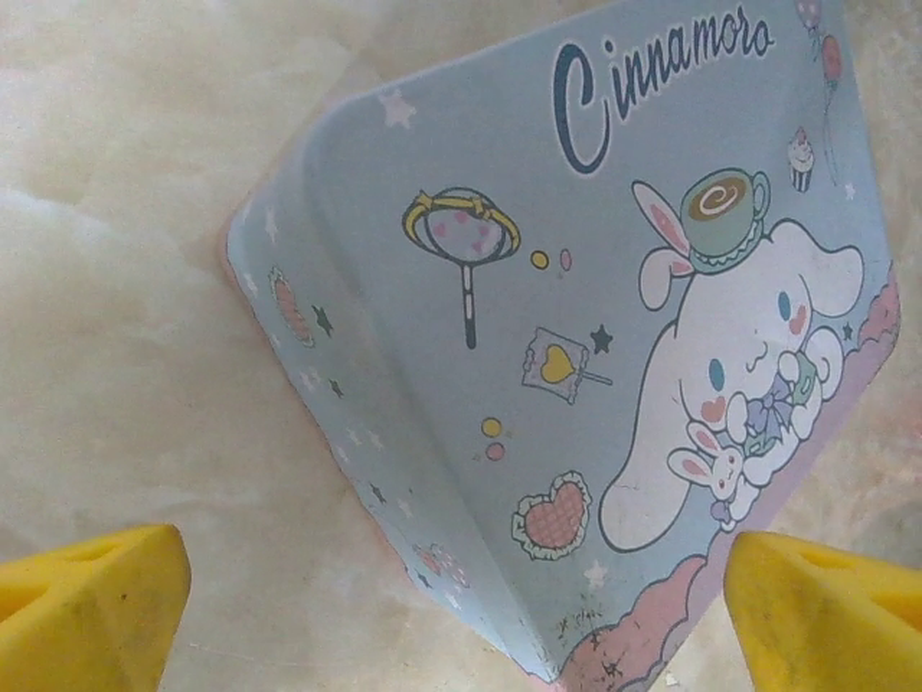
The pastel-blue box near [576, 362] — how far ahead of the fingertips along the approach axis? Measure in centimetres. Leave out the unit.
2.5
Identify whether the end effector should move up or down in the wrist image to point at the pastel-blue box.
up
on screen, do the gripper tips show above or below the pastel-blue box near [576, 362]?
Below.
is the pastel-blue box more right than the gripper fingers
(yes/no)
Yes.
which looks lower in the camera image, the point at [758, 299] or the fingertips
The fingertips.
